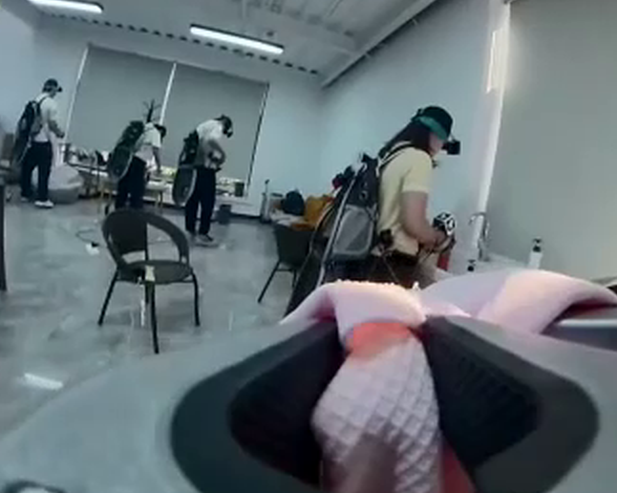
1. how much farther is the surface at column 287, row 172 compared to the black chair located at column 146, row 262
In centimeters, please. Number only.
292
2. Is it the surface at column 256, row 107 or the surface at column 117, row 226 that's farther from the camera?
surface at column 256, row 107
3. Please give distance of the surface at column 405, row 71 from the surface at column 180, row 243. In centimeters, please. Number only.
237
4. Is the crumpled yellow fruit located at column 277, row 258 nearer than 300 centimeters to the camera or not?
not visible
